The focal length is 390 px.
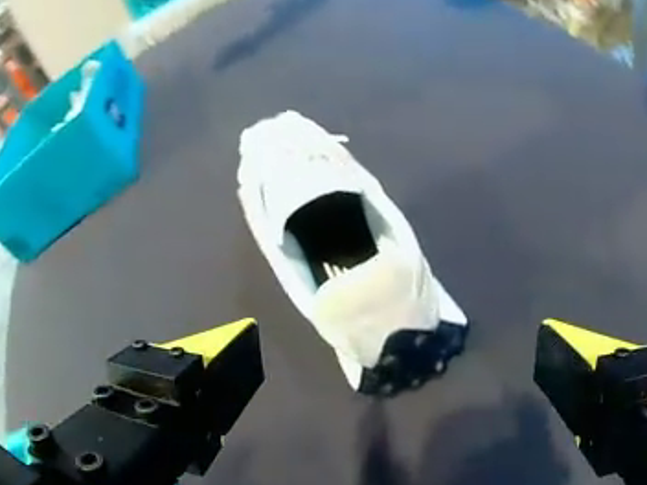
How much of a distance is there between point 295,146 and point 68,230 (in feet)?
1.575

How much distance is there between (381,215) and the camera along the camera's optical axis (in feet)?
0.803

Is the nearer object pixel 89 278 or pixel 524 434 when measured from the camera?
pixel 524 434

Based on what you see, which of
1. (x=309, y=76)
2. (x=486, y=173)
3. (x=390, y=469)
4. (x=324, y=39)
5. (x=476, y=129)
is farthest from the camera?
(x=324, y=39)

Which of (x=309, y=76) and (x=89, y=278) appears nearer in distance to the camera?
(x=89, y=278)

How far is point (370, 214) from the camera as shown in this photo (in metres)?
0.268

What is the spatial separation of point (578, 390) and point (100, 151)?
577mm

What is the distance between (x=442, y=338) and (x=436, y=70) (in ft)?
1.161

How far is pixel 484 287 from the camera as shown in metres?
0.275

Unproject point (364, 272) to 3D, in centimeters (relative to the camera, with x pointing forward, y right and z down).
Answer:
(18.1, 1.9, 1.4)

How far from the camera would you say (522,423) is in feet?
0.697

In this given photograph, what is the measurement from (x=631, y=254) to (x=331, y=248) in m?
0.237

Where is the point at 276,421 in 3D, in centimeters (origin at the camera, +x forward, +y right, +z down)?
(27.7, -4.1, 13.8)

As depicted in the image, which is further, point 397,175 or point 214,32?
point 214,32

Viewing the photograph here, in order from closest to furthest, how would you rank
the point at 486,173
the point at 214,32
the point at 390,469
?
the point at 390,469 < the point at 486,173 < the point at 214,32

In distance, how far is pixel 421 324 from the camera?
203 mm

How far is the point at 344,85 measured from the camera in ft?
1.583

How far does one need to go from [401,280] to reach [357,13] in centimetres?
59.6

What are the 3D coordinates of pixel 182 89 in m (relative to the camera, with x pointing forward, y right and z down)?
(0.665, -0.278, -0.275)

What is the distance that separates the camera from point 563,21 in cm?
158.7

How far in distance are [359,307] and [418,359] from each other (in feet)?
0.203

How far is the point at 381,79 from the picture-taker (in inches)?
18.23

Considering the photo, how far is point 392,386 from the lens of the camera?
253mm
